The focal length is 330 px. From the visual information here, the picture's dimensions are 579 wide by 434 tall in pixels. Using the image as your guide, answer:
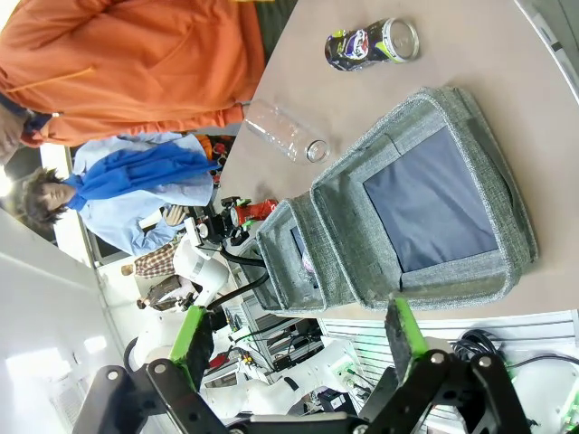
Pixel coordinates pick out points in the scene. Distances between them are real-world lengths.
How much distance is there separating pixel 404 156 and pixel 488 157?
144mm

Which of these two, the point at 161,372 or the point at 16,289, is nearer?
the point at 161,372

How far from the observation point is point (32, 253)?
2.654 meters

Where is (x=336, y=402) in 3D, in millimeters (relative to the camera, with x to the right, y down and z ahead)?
(345, 1322, 2132)

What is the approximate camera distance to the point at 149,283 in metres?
5.029

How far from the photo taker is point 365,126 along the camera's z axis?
1.580 feet

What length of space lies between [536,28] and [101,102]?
76.4 cm

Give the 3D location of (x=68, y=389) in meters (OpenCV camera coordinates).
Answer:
(-1.974, 1.483, 2.154)

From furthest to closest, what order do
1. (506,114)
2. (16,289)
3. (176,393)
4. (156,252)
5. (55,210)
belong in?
1. (156,252)
2. (16,289)
3. (55,210)
4. (506,114)
5. (176,393)

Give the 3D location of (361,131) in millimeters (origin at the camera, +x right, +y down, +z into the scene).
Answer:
(113, -144, 496)

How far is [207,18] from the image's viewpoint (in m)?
0.596

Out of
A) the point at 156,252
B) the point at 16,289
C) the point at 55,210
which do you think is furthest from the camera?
the point at 156,252

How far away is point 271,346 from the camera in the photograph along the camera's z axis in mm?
2669

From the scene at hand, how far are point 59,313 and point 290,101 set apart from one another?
3.524 m

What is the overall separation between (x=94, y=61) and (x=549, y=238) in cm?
79.1

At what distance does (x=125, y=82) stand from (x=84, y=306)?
428.6cm

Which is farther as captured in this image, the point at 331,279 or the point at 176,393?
the point at 331,279

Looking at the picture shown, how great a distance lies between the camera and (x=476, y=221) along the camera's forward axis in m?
0.353

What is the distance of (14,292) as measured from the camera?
2.008m

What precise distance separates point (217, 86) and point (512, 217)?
2.217 feet

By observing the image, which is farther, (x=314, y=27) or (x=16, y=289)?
(x=16, y=289)

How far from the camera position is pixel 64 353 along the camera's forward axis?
247.6cm

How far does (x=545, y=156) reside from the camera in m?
0.254
